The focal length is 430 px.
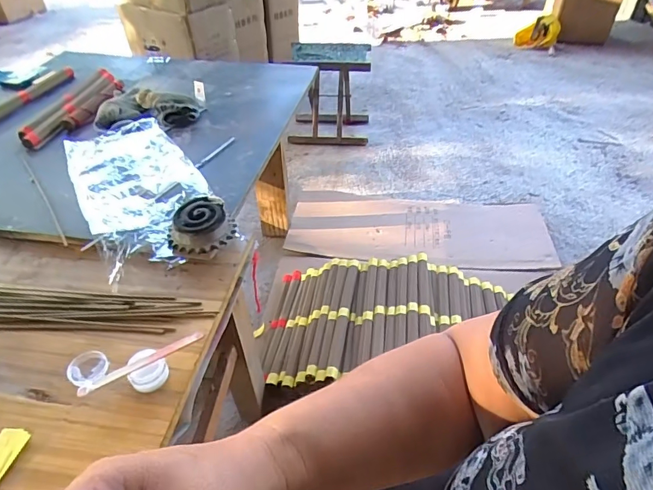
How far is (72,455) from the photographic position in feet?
1.272

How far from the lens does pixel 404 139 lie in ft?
5.313

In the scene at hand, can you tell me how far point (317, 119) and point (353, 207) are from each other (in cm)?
55.8

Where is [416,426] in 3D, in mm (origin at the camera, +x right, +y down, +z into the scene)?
(55, 112, 267)

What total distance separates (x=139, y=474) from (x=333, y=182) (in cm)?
130.0

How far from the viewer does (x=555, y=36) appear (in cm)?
227.4

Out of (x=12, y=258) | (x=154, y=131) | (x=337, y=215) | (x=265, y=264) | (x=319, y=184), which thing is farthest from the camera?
(x=319, y=184)

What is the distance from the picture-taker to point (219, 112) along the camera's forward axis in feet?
2.843

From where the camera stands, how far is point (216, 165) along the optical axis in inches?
28.10

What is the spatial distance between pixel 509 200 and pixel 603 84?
1.045m

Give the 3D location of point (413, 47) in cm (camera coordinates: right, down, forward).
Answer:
(46.6, -105.4, 231.6)

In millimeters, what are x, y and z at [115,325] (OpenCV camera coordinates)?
(-239, 92, 493)

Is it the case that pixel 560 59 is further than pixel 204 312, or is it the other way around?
pixel 560 59

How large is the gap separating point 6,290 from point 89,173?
8.11 inches

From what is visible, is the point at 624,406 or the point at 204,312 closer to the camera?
the point at 624,406

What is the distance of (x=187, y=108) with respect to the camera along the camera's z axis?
32.70 inches

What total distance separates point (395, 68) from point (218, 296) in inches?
74.89

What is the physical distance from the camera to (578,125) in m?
1.696

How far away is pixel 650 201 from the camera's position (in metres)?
1.330

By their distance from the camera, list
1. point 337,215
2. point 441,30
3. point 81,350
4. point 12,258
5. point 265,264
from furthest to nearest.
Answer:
point 441,30 > point 337,215 > point 265,264 > point 12,258 > point 81,350

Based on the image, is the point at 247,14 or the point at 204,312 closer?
the point at 204,312

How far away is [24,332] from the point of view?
49.0 centimetres

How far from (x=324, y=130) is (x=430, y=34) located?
4.318 ft
